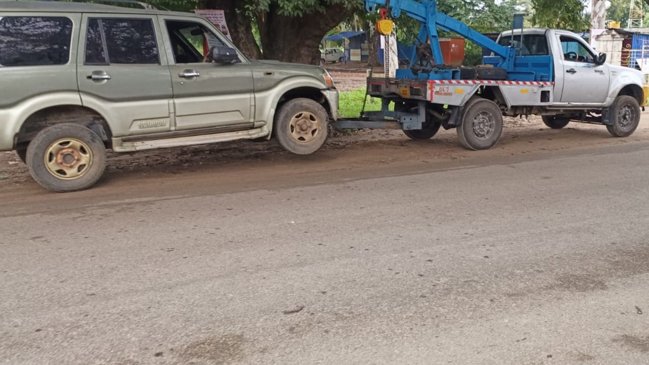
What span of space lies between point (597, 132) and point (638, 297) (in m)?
9.38

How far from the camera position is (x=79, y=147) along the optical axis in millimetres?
7475

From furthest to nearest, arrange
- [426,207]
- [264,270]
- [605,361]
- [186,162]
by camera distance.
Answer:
[186,162]
[426,207]
[264,270]
[605,361]

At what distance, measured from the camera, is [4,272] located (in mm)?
4804

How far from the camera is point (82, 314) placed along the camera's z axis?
401 cm

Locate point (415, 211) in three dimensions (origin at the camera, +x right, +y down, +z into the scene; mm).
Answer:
(932, 297, 6212)

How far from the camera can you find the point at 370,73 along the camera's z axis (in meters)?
10.9

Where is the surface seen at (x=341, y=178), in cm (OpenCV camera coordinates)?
(23, -6, 793)

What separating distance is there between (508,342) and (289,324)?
1291 mm

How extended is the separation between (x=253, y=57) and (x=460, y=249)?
310 inches

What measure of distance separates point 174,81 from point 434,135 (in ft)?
18.6

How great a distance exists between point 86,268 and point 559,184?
537cm

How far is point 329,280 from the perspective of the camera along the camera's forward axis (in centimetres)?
444

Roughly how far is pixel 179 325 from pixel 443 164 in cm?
584

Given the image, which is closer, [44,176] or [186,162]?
[44,176]

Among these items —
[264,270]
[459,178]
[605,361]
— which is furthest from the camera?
[459,178]

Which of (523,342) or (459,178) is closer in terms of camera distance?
(523,342)

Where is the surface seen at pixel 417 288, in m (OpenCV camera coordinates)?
(0.65, 0.73, 4.23)

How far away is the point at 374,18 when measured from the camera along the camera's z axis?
11.6m

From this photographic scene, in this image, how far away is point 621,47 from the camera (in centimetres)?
2722

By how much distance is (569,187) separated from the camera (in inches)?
283

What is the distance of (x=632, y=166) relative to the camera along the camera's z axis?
850cm

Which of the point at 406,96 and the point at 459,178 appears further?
the point at 406,96
